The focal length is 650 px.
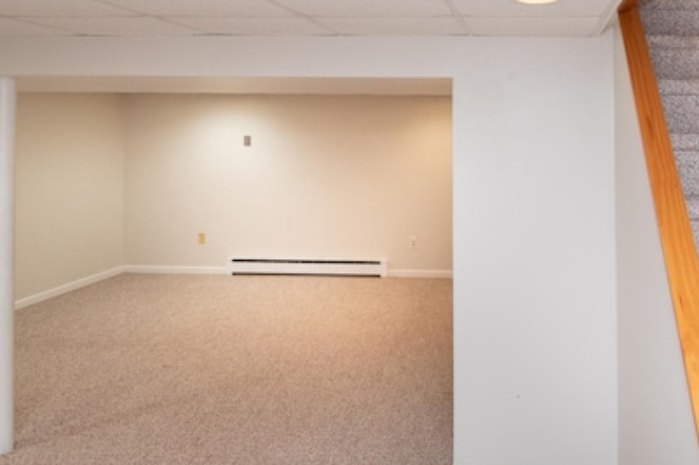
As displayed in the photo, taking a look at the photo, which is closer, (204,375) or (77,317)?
(204,375)

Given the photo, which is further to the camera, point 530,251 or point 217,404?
point 217,404

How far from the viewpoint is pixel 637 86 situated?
2270 mm

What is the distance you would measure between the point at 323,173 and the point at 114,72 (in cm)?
434

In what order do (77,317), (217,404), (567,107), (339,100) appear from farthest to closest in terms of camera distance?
1. (339,100)
2. (77,317)
3. (217,404)
4. (567,107)

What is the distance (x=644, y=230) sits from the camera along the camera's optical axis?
2250 mm

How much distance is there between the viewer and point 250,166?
7.58 meters

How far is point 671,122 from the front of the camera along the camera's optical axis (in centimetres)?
268

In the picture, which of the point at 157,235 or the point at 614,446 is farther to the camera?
the point at 157,235

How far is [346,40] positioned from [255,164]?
15.3ft

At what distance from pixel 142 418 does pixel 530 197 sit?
2492mm

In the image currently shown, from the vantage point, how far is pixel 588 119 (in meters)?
2.91

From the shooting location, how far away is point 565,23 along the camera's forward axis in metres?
2.62

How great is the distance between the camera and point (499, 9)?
2383 mm

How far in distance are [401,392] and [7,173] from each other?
2.56 metres

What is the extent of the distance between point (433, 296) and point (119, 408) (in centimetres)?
343

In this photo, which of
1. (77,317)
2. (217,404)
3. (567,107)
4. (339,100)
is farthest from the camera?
(339,100)

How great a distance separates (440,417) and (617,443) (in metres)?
1.06

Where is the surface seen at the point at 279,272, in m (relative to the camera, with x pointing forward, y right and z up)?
(7.61, -0.79, -0.45)

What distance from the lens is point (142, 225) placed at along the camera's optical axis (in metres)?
7.80

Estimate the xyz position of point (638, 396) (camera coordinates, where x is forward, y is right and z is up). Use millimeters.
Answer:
(2428, 1079, -607)

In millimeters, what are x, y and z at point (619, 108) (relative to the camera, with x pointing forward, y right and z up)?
(2736, 1169, 535)

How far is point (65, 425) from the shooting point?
3755 mm
